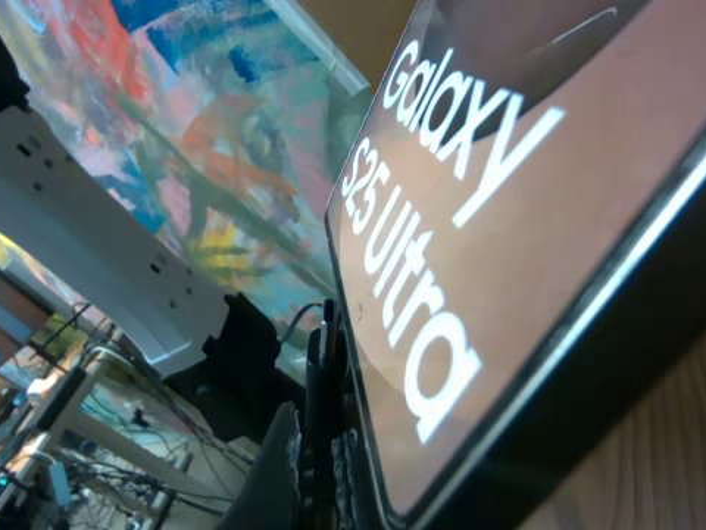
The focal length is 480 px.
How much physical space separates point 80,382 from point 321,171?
1.058 metres

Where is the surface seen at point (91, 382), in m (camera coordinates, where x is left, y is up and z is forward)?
(0.814, -0.365, 1.414)

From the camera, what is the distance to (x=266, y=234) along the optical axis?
1.142m

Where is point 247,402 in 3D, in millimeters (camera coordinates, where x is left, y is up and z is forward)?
(80, -104, 356)

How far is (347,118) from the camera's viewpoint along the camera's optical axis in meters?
0.843

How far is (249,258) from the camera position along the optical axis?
1236mm

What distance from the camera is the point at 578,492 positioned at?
0.273 metres

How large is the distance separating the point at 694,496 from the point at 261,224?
983mm

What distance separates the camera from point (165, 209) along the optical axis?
47.25 inches

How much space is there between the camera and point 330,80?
2.626ft

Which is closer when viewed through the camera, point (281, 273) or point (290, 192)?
point (290, 192)

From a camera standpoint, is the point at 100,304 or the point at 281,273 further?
the point at 281,273

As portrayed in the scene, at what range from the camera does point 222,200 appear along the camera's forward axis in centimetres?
110.3

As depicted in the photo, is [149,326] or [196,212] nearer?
[149,326]

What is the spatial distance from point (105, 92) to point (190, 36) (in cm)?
29.0

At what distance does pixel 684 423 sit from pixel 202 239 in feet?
3.750

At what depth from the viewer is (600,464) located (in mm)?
275
